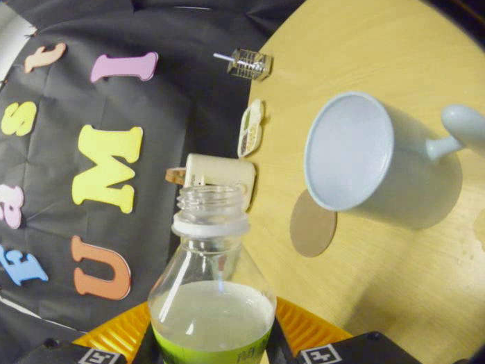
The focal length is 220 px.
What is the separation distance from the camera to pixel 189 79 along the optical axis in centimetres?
74.2

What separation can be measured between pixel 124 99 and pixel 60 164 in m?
0.409

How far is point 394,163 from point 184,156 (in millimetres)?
744

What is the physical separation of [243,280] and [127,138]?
2.632 ft

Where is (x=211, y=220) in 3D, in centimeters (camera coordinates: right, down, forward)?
(-1.3, 1.9, 9.3)

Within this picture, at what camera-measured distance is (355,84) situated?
249mm

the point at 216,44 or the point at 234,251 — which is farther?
the point at 216,44

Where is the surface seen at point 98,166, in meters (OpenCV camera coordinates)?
(-0.543, -0.084, 0.724)

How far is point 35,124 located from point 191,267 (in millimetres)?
1121

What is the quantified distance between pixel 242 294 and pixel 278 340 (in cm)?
3.7

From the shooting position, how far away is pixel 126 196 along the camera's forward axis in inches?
29.57

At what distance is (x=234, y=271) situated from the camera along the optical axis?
0.091 m

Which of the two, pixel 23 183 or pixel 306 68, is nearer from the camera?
pixel 306 68

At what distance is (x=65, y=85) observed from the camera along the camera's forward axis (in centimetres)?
65.5

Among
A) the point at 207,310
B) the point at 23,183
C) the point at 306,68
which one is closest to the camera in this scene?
the point at 207,310

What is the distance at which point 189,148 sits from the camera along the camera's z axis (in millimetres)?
767

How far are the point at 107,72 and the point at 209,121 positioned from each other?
51.4cm

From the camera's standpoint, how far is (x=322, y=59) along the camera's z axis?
0.335 meters

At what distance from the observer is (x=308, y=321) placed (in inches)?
3.66

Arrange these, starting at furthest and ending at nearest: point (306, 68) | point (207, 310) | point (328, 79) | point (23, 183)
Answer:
point (23, 183) > point (306, 68) > point (328, 79) > point (207, 310)

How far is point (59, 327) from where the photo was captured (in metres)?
0.566

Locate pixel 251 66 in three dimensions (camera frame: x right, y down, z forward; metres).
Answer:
(0.037, -0.373, 0.545)

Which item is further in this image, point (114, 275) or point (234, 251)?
point (114, 275)
